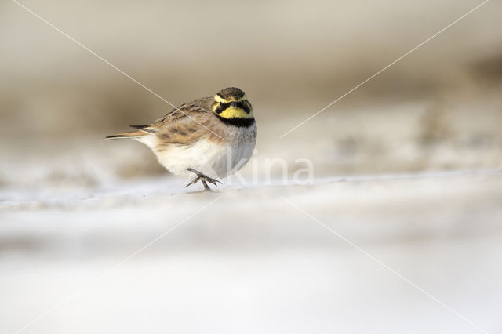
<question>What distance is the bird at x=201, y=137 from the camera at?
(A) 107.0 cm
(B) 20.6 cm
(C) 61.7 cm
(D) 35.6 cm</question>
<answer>(C) 61.7 cm</answer>
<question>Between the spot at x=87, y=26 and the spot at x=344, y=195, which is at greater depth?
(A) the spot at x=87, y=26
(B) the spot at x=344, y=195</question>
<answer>(A) the spot at x=87, y=26</answer>
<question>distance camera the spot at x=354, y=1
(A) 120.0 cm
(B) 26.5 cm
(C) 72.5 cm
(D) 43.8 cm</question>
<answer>(C) 72.5 cm</answer>
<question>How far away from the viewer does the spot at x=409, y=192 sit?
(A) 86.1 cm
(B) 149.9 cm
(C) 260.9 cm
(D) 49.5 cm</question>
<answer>(D) 49.5 cm</answer>
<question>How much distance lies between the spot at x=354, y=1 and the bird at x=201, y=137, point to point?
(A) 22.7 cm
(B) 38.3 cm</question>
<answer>(A) 22.7 cm</answer>
